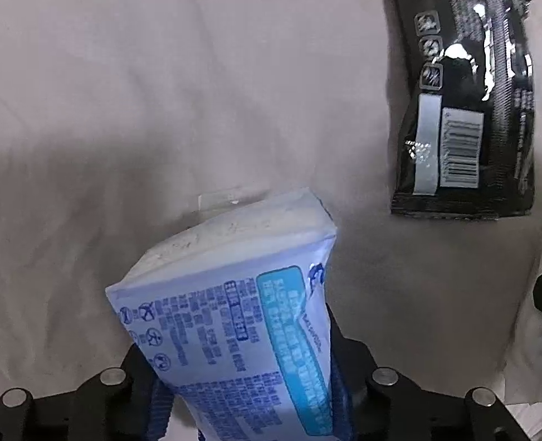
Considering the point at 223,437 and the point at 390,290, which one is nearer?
the point at 223,437

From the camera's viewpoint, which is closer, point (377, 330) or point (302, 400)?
point (302, 400)

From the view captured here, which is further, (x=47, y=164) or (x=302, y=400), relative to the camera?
(x=47, y=164)

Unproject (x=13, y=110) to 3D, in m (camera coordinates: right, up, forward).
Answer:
(-0.093, 0.041, 0.094)

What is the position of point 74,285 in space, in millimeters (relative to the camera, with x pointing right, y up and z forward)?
(-68, -23, 103)

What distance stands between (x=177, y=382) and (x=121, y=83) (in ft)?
0.297

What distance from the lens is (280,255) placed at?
0.069 metres

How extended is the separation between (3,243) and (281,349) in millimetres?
108

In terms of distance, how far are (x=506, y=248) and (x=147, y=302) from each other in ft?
0.409

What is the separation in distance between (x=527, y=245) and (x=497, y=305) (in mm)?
27

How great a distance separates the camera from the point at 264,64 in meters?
0.098

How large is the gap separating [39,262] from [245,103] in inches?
3.56

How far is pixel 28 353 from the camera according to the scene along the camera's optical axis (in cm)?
10.5

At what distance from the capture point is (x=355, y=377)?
0.256 ft

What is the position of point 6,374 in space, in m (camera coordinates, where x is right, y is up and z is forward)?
(-0.116, -0.069, 0.107)

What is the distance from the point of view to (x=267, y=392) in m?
0.076

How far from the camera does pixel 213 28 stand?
9.5 cm

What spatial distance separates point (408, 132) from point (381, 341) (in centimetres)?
7.2

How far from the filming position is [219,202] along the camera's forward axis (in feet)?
0.336

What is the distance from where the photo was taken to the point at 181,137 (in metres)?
0.099

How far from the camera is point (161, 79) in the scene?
0.317 ft
